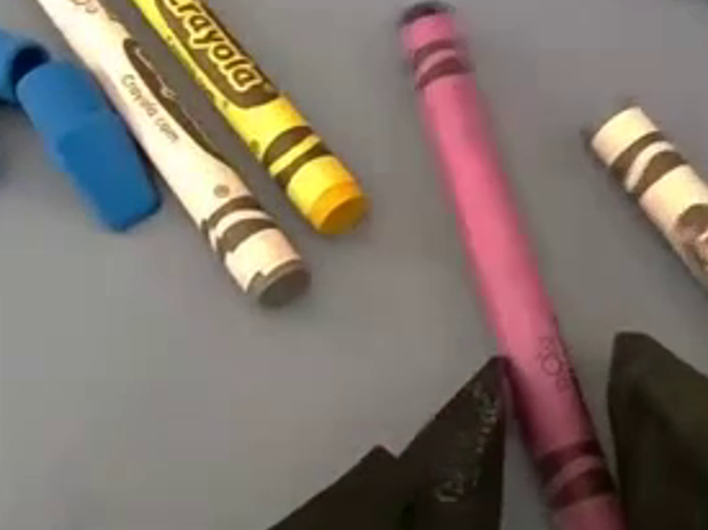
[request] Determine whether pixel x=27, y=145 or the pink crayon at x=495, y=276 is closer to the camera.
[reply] The pink crayon at x=495, y=276 is closest.
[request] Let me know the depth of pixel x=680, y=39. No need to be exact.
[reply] Estimated at 12 centimetres.
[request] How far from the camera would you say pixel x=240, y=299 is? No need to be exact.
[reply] It's 12 centimetres away.
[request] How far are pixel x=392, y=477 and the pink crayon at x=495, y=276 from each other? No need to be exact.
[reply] They're about 5 centimetres apart.
